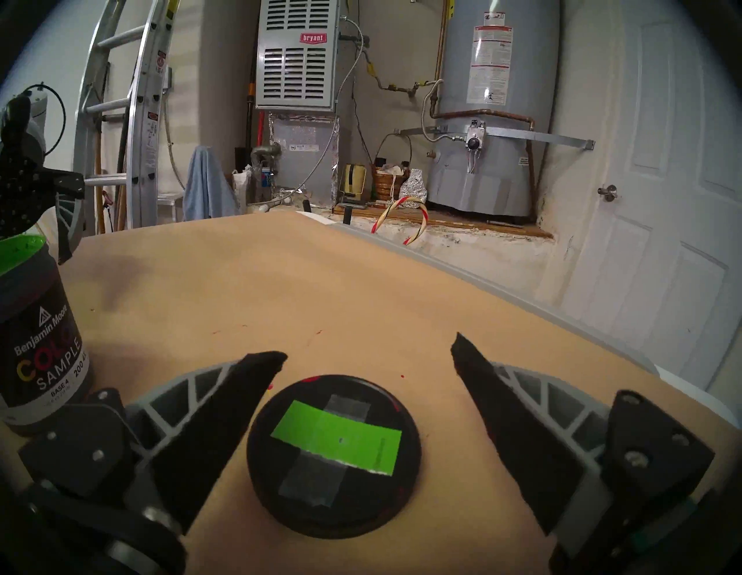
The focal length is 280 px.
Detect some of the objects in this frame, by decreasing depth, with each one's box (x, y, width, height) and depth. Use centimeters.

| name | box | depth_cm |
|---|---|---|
| brown wicker basket | [371, 165, 39, 36] | 156.9 |
| gray water heater | [428, 0, 132, 216] | 114.1 |
| blue towel | [183, 145, 54, 76] | 106.8 |
| black round lid | [247, 375, 174, 163] | 10.5 |

